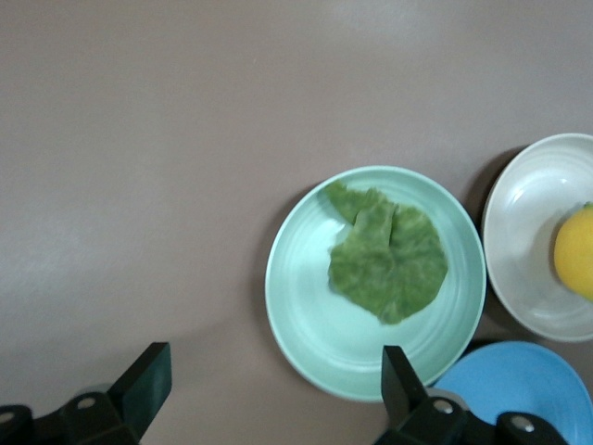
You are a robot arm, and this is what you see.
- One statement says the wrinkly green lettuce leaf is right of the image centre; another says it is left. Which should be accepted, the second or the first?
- the first
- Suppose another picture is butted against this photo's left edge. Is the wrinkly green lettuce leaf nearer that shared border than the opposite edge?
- no
